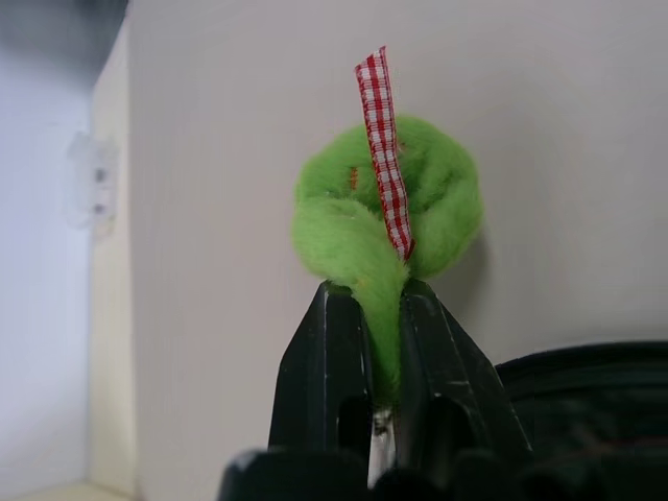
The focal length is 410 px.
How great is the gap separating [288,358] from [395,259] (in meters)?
0.031

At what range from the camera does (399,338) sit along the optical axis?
7.5cm

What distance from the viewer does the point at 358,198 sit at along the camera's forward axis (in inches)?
3.82

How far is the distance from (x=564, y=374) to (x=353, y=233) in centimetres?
7.6

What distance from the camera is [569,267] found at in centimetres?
12.1

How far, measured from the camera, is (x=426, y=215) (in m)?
0.095

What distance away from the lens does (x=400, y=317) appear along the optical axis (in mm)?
76

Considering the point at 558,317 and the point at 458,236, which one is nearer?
the point at 458,236

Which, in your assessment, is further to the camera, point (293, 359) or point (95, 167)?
point (95, 167)

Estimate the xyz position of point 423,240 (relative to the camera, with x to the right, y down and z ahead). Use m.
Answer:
(0.020, -0.003, 0.093)

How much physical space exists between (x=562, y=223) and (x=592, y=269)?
0.016 metres

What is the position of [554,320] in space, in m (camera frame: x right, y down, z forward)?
(0.067, 0.021, 0.124)

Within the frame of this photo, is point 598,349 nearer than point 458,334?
No

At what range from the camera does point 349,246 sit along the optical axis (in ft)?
0.271

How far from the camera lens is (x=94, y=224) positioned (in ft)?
1.802

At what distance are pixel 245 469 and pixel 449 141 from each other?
0.270ft

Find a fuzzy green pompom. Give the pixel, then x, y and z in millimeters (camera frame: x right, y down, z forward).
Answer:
(376,214), at (10, -9, 95)

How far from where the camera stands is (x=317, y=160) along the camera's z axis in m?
0.103
